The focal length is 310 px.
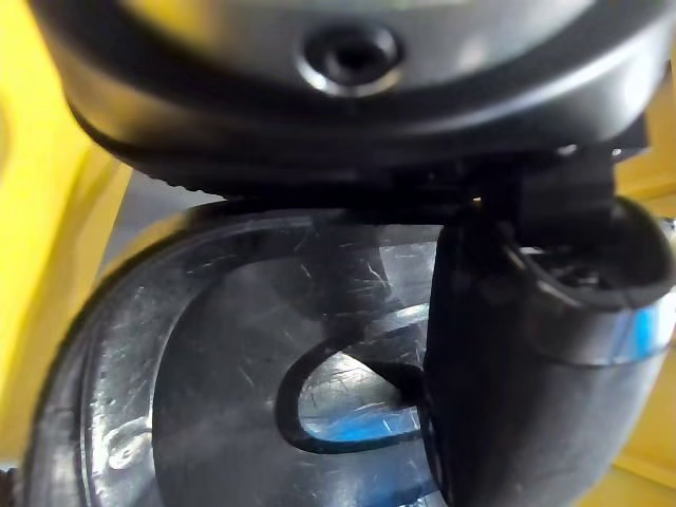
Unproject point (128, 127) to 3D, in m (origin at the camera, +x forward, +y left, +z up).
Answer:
(0.051, 0.036, 0.023)

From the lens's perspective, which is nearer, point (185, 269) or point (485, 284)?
point (485, 284)

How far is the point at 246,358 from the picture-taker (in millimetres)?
100

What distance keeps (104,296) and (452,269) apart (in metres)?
0.078

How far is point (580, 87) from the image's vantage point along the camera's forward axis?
1.68 inches

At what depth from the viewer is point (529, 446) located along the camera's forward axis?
6.0 cm

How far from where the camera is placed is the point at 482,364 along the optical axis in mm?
66

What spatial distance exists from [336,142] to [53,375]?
0.265 feet

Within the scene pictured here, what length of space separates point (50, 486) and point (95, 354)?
3.1cm

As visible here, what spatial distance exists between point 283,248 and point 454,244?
0.045 metres

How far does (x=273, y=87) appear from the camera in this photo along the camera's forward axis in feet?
0.150

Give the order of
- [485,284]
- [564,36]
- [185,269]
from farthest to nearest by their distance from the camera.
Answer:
[185,269]
[485,284]
[564,36]

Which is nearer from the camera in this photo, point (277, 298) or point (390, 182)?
point (390, 182)

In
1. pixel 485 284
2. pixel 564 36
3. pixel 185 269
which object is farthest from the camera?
pixel 185 269

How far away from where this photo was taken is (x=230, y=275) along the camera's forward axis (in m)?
0.089

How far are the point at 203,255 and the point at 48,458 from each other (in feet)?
0.180

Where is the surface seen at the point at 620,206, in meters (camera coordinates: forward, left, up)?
(0.060, -0.051, 0.012)

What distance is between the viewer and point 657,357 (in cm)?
4.5

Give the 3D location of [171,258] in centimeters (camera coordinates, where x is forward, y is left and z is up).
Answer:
(7.6, 4.4, 0.3)

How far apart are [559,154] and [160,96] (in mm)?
62

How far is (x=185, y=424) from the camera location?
0.096 m

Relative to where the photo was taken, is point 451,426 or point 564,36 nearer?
point 564,36

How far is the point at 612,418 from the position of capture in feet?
0.169
